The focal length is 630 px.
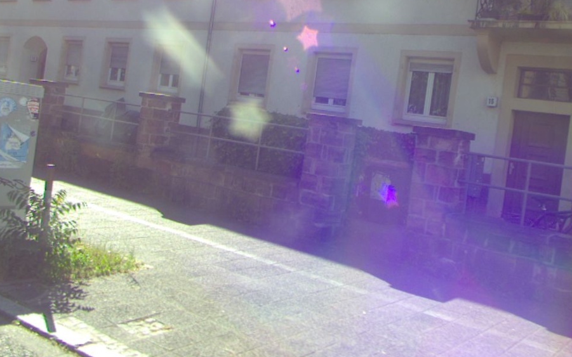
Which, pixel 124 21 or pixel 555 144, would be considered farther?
pixel 124 21

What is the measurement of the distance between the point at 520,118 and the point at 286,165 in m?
6.05

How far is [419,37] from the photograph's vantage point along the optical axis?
46.3 feet

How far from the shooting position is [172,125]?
1071cm

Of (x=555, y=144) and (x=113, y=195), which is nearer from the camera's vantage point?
(x=113, y=195)

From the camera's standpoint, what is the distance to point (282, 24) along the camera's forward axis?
16.7m

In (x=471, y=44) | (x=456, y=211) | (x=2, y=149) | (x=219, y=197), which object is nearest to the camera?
(x=2, y=149)

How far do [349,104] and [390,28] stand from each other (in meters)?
2.04

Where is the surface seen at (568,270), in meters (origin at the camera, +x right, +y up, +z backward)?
(2.87, -0.90, -6.31)

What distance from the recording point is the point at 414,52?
1418 centimetres

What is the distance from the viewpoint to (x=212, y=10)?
60.8 ft

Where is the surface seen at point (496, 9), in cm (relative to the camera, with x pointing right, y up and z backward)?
(422, 326, -1211)

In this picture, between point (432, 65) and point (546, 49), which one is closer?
point (546, 49)

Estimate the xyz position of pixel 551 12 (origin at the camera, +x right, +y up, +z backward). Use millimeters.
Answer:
(5023, 3017, -11405)

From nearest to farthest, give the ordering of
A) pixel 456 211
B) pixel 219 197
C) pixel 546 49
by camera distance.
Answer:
pixel 456 211 → pixel 219 197 → pixel 546 49

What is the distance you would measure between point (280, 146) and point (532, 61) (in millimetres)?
6199

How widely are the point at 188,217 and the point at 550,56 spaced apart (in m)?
7.97

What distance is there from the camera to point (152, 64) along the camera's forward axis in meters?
20.2

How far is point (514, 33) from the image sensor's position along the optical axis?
1227 centimetres

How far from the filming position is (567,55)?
39.4 ft

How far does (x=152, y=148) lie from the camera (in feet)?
34.7

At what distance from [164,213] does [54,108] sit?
5295 millimetres

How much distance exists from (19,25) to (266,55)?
44.4 ft
